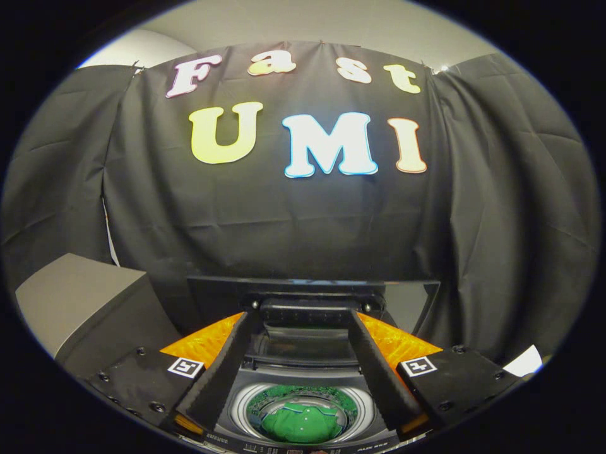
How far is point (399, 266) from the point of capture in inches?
34.26

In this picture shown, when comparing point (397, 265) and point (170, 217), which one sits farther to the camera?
point (397, 265)

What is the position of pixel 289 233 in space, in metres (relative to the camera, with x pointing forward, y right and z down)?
(0.815, -0.054, 0.030)

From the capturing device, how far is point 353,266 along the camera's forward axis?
0.85 meters

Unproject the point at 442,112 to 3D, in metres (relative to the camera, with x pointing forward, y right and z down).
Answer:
(0.706, 0.707, -0.683)

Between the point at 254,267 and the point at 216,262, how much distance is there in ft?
0.58

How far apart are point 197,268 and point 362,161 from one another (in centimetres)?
87.7

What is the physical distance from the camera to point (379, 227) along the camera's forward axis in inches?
32.41

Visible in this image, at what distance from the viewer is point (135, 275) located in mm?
236

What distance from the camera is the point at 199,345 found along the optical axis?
0.09 meters

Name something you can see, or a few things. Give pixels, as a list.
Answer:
- dark lid (406, 301)
- green garment (301, 421)
- top-loading washing machine (240, 408)

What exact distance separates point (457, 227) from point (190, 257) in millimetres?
1141

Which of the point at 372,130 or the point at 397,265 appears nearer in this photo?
the point at 372,130

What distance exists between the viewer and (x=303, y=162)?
0.77 metres

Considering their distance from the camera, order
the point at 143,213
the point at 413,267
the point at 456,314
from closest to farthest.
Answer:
the point at 456,314
the point at 143,213
the point at 413,267

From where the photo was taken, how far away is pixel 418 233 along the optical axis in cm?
84.5

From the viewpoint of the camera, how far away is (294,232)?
0.81m

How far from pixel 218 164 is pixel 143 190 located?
0.38m
